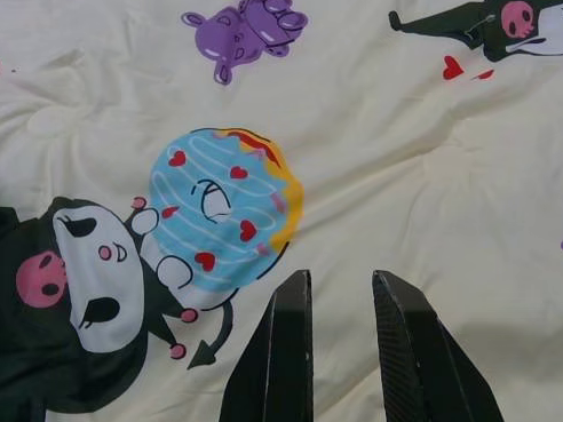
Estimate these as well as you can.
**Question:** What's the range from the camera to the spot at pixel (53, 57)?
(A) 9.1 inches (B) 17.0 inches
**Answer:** B

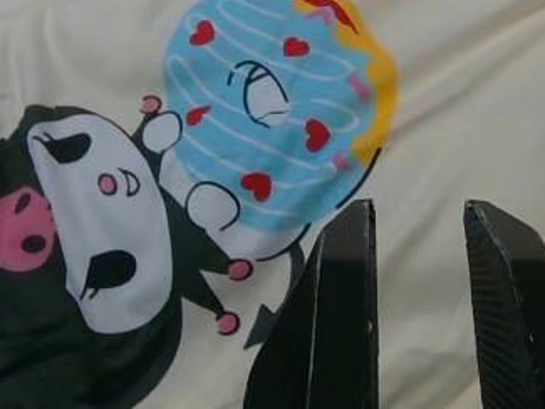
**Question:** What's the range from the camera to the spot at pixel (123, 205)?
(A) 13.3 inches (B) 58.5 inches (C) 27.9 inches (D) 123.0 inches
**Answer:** A

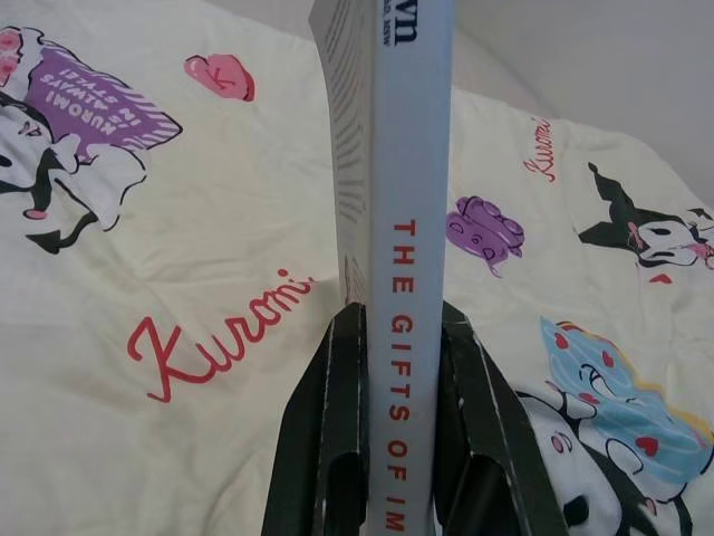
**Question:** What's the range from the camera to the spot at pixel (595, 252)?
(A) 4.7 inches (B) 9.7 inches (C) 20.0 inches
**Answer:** C

